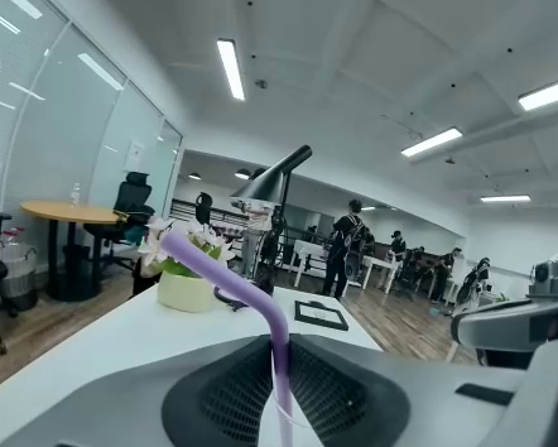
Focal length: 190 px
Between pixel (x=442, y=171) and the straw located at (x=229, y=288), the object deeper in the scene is pixel (x=442, y=171).
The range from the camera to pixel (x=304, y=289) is 313 cm.
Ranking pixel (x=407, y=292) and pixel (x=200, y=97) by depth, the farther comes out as pixel (x=407, y=292).
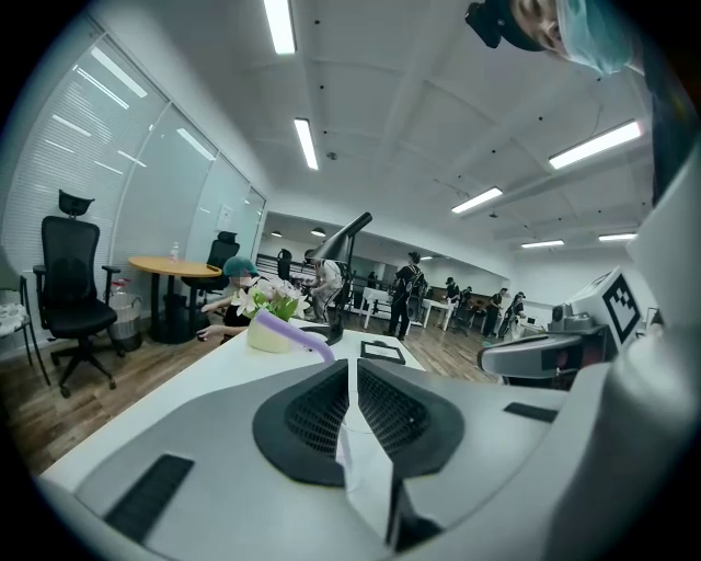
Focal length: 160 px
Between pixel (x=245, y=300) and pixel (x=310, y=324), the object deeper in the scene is pixel (x=310, y=324).
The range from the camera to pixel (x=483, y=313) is 437 cm.
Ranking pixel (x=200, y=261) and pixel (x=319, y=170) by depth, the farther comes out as pixel (x=319, y=170).
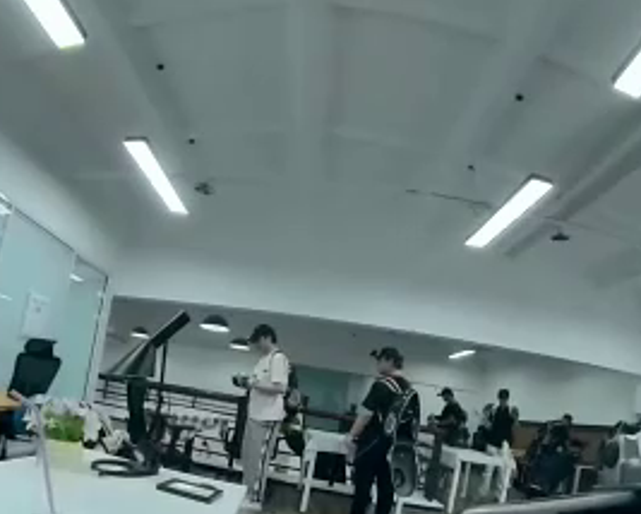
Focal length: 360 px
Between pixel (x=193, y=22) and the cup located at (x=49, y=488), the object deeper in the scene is pixel (x=193, y=22).
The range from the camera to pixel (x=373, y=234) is 494 cm.
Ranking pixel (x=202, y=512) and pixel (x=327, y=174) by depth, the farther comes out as pixel (x=327, y=174).
